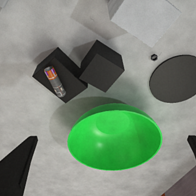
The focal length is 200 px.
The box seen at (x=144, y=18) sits 8.5 inches from the camera.
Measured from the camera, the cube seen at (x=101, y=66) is 11.0 inches away.
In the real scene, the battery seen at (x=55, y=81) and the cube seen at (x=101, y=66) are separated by 2.9 inches, point to point.
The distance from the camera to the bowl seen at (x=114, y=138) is 17.4 inches.
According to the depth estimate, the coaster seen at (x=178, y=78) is 13.6 inches from the camera.
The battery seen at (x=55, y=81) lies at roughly 11.5 inches from the camera.
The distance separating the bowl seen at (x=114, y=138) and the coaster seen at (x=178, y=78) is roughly 7.4 inches.
